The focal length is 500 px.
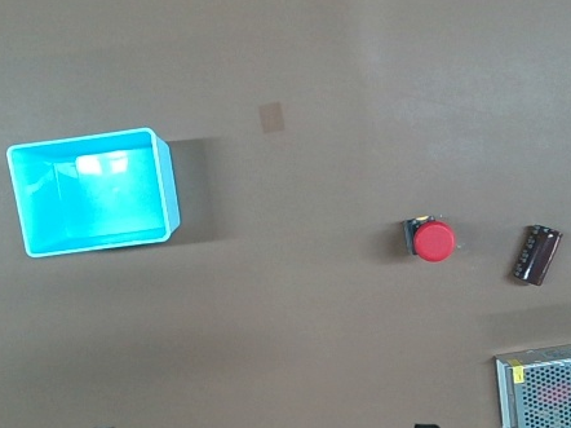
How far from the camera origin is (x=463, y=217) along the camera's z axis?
0.541 m

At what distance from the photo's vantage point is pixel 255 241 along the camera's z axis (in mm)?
553

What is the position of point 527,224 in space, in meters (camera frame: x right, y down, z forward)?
(0.265, 0.011, 0.538)

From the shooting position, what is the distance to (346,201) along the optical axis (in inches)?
21.47

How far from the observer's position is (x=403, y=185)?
542 mm

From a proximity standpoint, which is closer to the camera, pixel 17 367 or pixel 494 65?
pixel 494 65

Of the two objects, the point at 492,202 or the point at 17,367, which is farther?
the point at 17,367

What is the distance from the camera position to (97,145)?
0.518 meters

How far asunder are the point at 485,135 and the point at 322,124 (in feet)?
0.571

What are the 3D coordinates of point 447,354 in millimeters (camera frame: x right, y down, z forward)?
(184, 160, 551)

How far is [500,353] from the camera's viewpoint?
0.549 meters

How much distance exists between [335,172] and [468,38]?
0.196 metres

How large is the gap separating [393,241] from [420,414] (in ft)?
0.671

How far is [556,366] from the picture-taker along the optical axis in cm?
51.2

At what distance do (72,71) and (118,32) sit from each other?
0.064m

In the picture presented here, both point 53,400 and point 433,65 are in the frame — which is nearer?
point 433,65

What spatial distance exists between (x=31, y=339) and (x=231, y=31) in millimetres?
410

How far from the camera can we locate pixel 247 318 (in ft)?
1.834

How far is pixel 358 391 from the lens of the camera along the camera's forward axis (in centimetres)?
55.9

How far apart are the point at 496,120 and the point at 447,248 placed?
0.164 meters

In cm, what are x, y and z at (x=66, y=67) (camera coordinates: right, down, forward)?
(-23.3, -15.5, 54.9)
